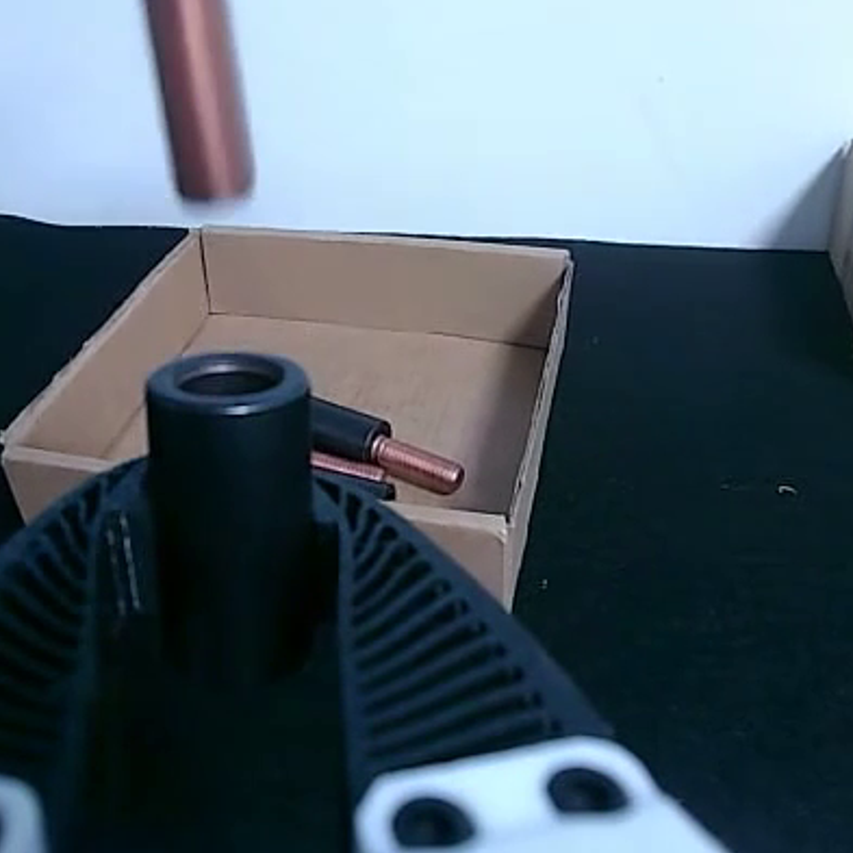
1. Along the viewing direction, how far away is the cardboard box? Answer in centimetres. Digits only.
40.7
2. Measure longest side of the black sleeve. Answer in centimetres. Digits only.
3.9
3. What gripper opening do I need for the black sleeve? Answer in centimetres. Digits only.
1.8
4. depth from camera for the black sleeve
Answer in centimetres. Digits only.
10.7
